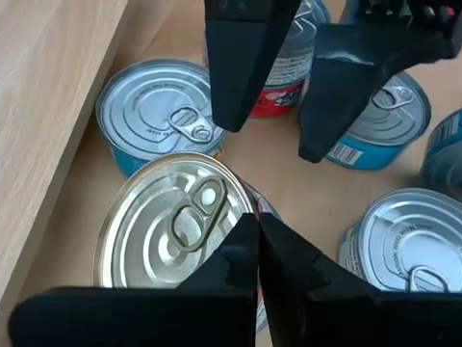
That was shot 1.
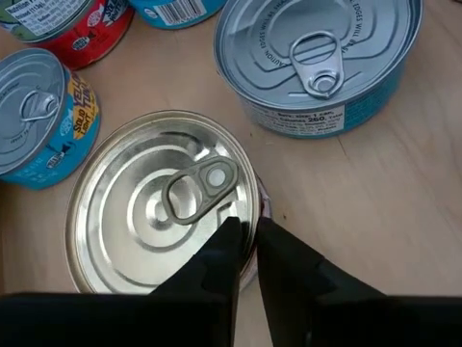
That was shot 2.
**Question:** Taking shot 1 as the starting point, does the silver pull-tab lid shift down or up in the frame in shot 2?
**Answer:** up

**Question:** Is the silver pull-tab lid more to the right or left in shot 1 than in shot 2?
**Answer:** left

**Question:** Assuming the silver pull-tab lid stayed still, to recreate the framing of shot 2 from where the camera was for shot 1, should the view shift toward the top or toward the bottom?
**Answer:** toward the bottom

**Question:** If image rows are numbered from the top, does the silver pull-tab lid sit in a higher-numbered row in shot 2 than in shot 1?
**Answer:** no

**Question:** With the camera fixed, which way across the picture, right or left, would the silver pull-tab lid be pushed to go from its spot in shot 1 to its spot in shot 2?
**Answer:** right

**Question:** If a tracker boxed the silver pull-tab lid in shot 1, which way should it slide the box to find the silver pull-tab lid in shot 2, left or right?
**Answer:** right

